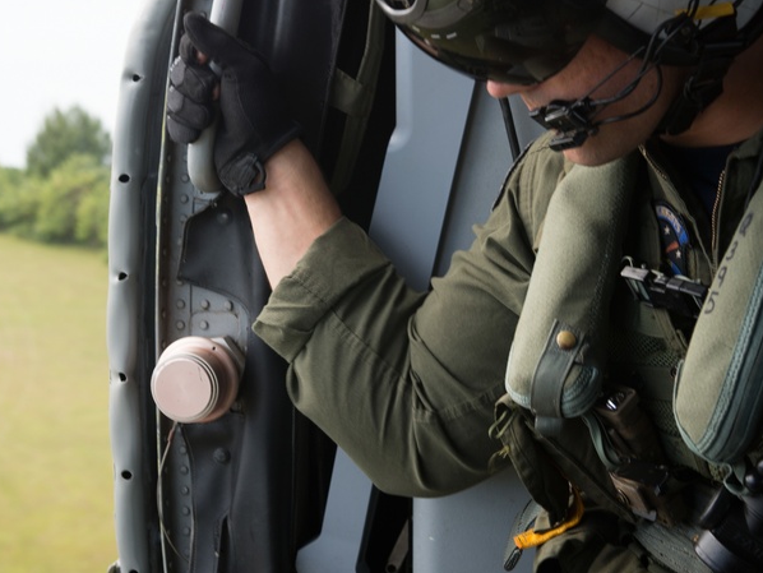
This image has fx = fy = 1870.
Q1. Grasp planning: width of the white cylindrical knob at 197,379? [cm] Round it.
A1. 9

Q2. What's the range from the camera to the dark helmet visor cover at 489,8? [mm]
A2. 1482

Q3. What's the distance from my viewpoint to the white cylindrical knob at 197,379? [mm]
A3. 1858

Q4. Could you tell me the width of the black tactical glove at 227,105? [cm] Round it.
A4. 11

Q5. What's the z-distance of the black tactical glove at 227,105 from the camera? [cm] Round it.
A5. 182

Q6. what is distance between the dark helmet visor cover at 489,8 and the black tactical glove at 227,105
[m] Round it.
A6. 0.41

